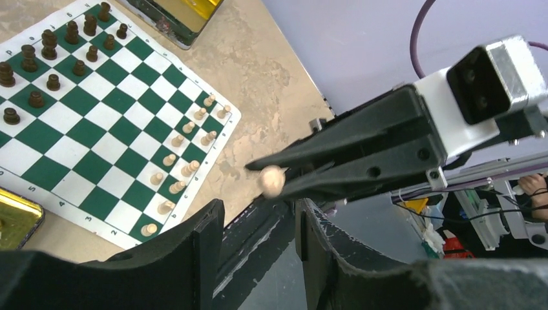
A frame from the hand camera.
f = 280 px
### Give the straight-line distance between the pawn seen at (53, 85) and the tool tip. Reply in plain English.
It's 40.9 cm.

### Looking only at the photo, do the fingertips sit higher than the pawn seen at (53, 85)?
No.

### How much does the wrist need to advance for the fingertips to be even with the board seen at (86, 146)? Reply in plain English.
19.6 cm or so.

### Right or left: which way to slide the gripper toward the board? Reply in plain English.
Hmm, left.

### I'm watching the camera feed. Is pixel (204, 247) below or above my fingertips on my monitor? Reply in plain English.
Pixel (204, 247) appears below the fingertips in the image.

